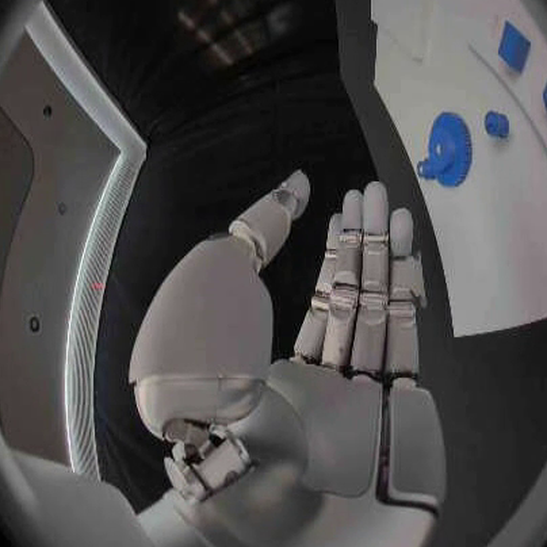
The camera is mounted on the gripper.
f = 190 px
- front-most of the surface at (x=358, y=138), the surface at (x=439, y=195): the surface at (x=439, y=195)
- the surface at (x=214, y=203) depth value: 91.1 cm
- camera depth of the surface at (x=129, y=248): 111.7 cm
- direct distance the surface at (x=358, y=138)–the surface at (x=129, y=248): 156.1 cm
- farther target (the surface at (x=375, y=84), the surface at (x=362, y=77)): the surface at (x=362, y=77)
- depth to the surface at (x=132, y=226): 117.5 cm
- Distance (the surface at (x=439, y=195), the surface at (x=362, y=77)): 31.0 cm
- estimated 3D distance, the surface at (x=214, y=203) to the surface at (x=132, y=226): 83.1 cm
